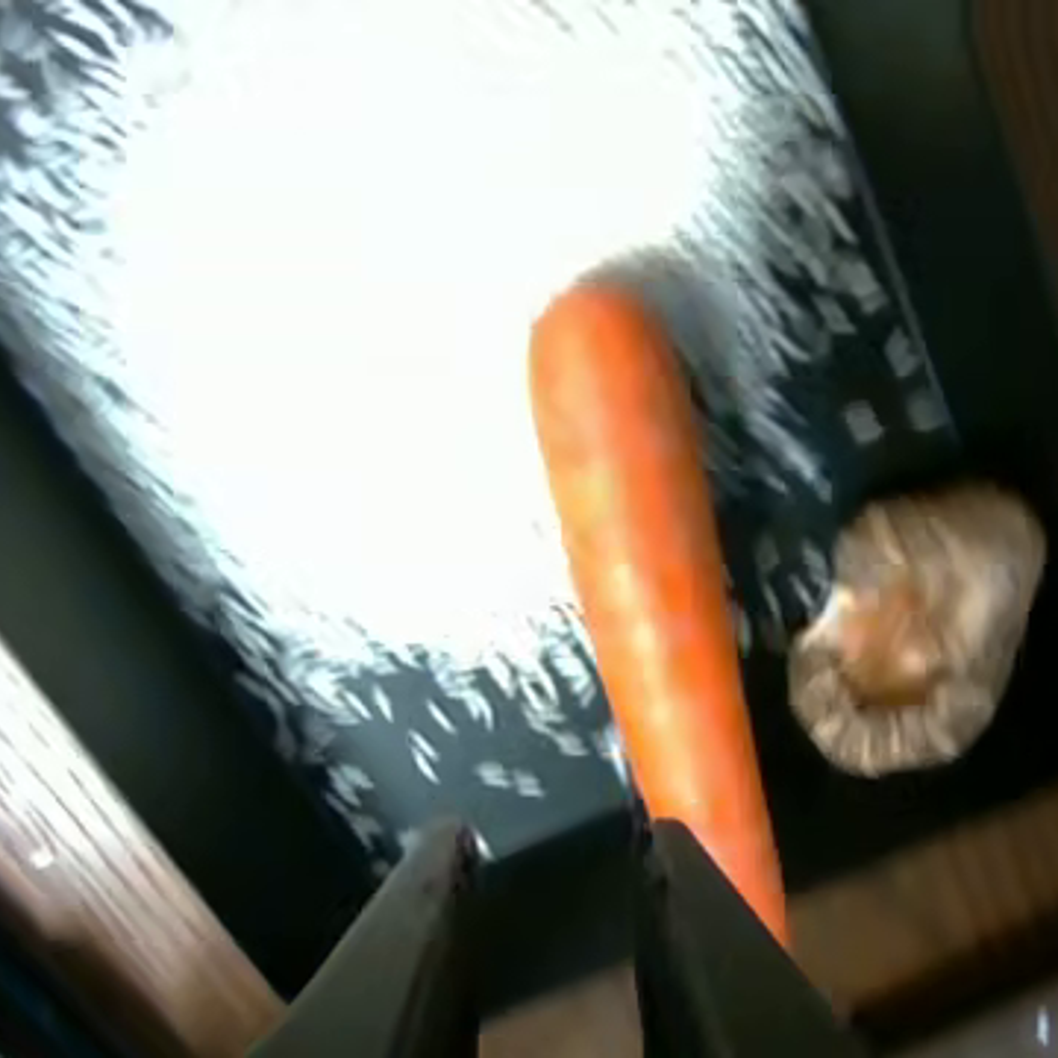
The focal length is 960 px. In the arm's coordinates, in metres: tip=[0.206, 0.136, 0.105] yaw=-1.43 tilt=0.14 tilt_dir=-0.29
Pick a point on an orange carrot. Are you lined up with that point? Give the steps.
Orange carrot: at (639, 592)
Where the gripper would land: (520, 521)
Offset right in the picture ≈ 0.019 m
Offset up in the picture ≈ 0.000 m
Picture right, in the arm's axes = (cos(yaw), sin(yaw)) = (cos(-1.43), sin(-1.43)) = (0.140, -0.990)
Picture up, in the arm's axes = (-sin(yaw), cos(yaw)) = (0.990, 0.140)
Move = offset right · picture right + offset up · picture up = 0.019 · (0.140, -0.990) + 0.000 · (0.990, 0.140) = (0.003, -0.019) m
Target = tip + move = (0.206, 0.136) + (0.003, -0.019) = (0.209, 0.117) m
Length of the move = √(0.003² + (-0.019)²) = 0.019 m
Lined up (within 0.02 m)? 0.019 < 0.02, so yes
